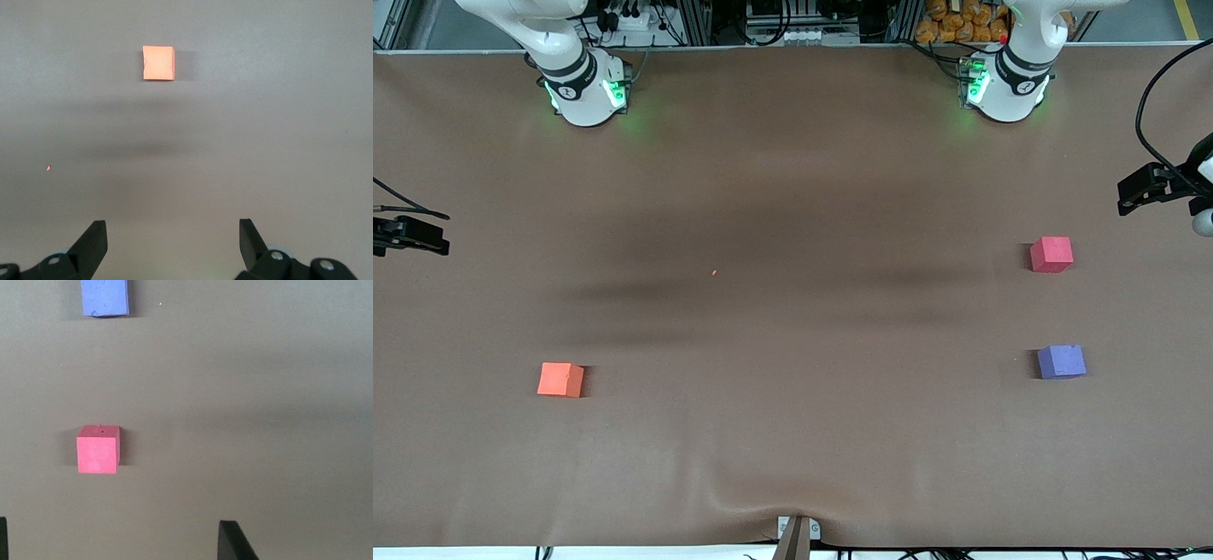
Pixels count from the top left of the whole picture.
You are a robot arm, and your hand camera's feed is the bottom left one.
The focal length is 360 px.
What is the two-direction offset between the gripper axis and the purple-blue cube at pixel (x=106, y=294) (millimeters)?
Left by 30 mm / up by 185 mm.
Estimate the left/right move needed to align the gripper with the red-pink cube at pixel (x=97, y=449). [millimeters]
Left by 47 mm.
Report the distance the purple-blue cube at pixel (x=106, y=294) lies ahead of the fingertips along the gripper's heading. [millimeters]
344 mm.
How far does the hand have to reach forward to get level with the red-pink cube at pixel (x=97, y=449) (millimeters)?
378 mm.
